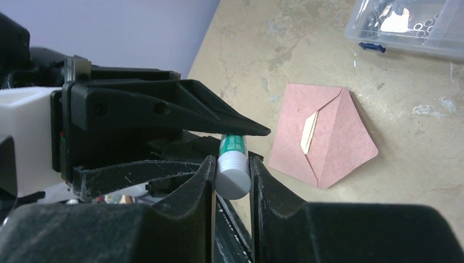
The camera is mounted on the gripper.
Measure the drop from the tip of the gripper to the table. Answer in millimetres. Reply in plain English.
The fingertips are 267 millimeters off the table.

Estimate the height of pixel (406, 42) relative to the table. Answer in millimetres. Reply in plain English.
Relative to the table, the height of pixel (406, 42) is 39 millimeters.

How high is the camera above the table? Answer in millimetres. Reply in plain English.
The camera is 366 millimeters above the table.

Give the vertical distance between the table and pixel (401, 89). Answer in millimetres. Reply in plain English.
Relative to the table, the height of pixel (401, 89) is 0 millimeters.

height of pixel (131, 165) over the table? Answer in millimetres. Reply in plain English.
Pixel (131, 165) is 314 millimeters above the table.

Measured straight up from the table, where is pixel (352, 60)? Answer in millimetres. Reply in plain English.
Pixel (352, 60) is 0 millimeters above the table.

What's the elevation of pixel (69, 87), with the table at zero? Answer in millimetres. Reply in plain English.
Measured up from the table, pixel (69, 87) is at 350 millimeters.

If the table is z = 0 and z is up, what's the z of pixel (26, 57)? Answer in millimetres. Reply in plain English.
Pixel (26, 57) is 368 millimeters above the table.

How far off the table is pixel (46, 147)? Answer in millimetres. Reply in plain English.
Pixel (46, 147) is 356 millimeters above the table.

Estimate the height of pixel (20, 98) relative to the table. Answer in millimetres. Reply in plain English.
Measured up from the table, pixel (20, 98) is at 368 millimeters.

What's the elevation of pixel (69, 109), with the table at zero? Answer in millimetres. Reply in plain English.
Relative to the table, the height of pixel (69, 109) is 349 millimeters.

